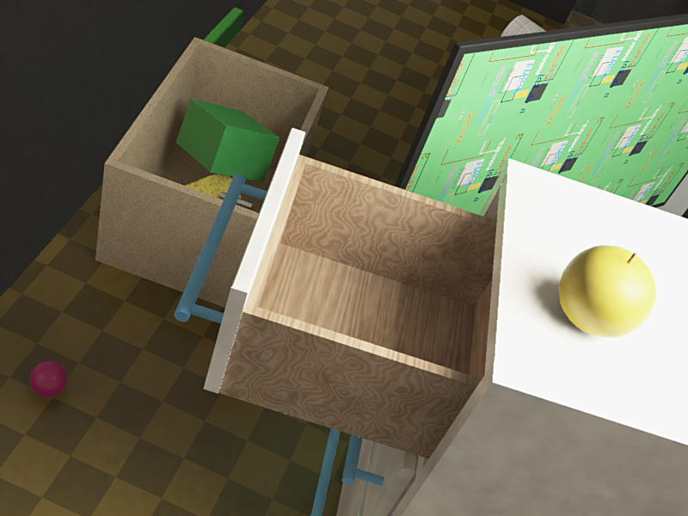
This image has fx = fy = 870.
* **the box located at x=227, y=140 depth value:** 1.106 metres
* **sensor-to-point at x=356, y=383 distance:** 0.637 metres
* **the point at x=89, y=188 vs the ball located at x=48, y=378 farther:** the point at x=89, y=188
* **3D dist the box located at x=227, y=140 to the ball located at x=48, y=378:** 0.364 metres
